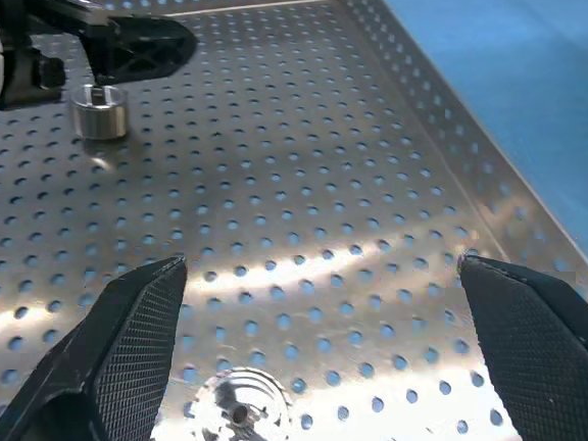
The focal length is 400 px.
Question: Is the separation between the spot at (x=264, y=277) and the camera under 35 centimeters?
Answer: Yes.

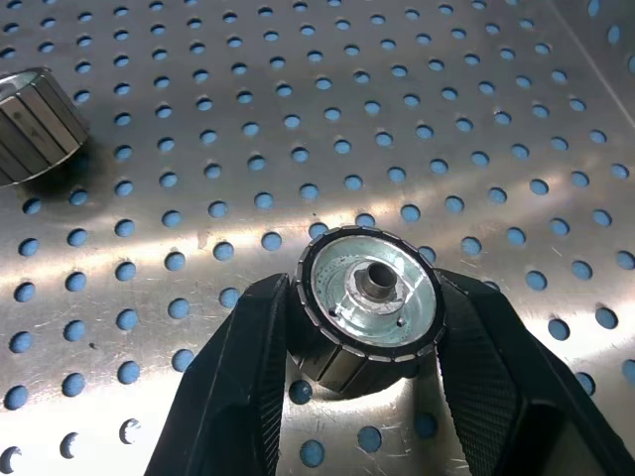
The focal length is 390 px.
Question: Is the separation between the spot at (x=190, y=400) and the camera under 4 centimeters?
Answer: No.

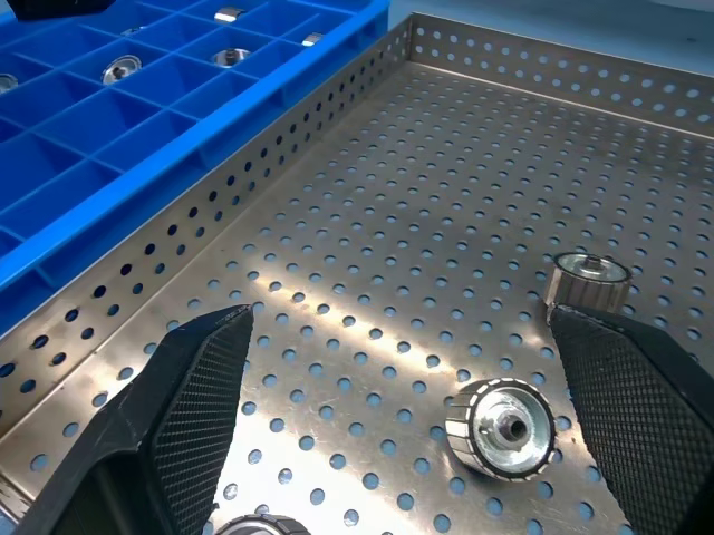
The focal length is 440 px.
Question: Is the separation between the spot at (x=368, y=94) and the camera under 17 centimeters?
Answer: No.

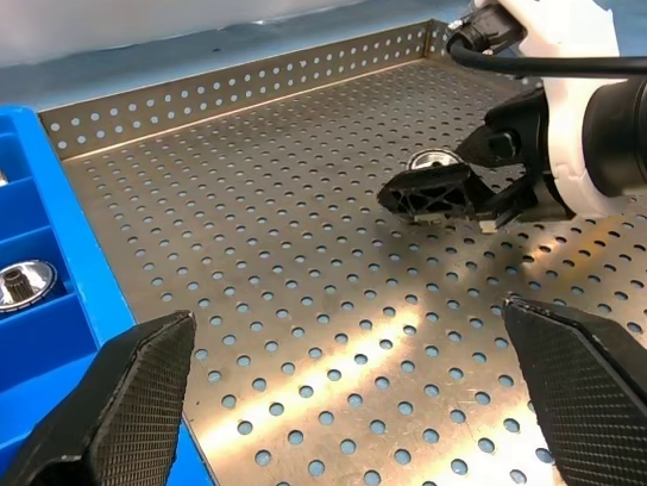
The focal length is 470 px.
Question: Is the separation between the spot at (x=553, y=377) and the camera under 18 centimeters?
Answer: Yes.

